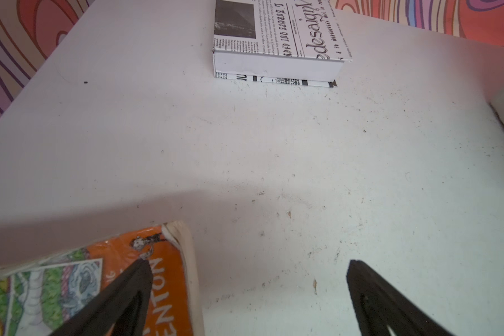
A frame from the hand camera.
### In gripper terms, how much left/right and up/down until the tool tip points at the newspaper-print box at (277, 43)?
right: 22 mm; up: 109 mm

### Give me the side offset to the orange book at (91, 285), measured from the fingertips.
left: 86 mm

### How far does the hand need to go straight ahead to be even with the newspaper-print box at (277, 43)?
215 mm

